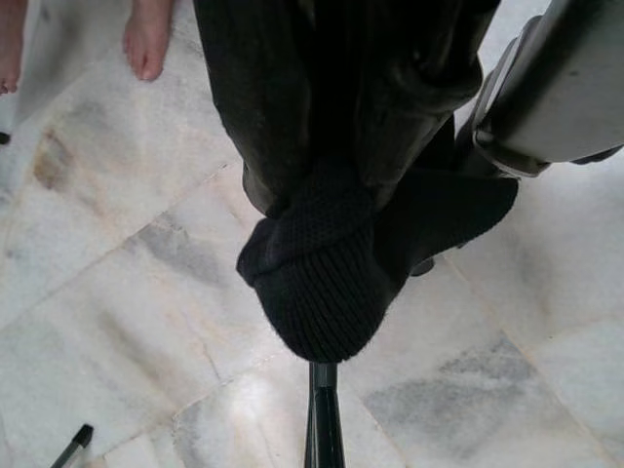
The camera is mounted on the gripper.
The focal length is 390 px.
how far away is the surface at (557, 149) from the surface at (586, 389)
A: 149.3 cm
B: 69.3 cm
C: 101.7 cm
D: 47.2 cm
D
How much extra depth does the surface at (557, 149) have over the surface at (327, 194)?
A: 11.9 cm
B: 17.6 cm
B
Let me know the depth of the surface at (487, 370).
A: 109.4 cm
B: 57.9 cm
B
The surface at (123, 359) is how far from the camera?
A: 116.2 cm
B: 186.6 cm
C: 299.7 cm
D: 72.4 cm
D
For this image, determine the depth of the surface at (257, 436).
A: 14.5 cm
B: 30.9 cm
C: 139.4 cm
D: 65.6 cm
D
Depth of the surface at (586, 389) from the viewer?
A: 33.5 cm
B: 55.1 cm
B
